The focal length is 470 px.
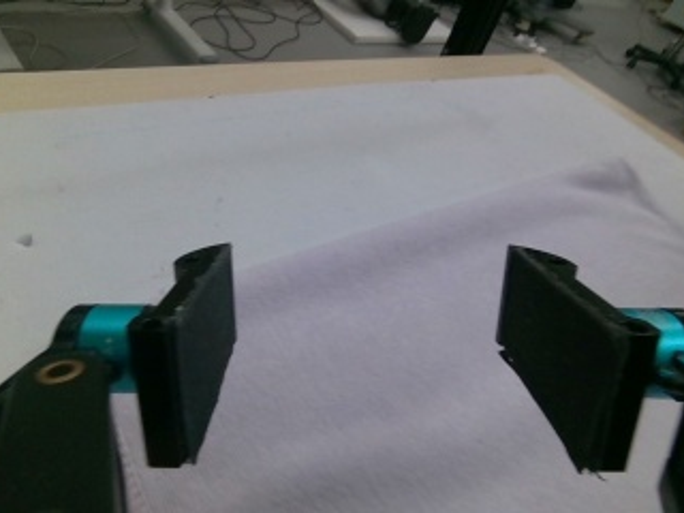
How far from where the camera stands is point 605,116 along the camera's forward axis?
46.1cm

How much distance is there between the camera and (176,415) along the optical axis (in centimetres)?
7.1

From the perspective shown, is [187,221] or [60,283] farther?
[187,221]

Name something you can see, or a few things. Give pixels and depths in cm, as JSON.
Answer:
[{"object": "towel", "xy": [426, 362], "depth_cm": 19.7}]

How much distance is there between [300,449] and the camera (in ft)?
0.513

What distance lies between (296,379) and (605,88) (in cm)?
299.2

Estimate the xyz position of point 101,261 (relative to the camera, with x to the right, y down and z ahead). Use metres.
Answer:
(-0.098, 0.002, 0.184)

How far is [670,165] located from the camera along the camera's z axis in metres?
0.422

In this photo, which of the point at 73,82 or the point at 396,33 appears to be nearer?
the point at 73,82

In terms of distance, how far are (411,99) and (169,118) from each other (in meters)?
0.189

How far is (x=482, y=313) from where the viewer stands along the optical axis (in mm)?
227

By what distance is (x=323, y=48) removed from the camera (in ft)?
6.417

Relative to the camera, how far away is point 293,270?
210 millimetres

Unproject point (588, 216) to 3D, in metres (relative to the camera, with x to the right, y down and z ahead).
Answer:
(0.167, -0.027, 0.320)

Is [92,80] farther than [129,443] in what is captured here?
Yes

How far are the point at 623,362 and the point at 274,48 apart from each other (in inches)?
77.81

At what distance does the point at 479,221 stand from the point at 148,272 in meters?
0.187

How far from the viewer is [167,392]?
7.0 centimetres
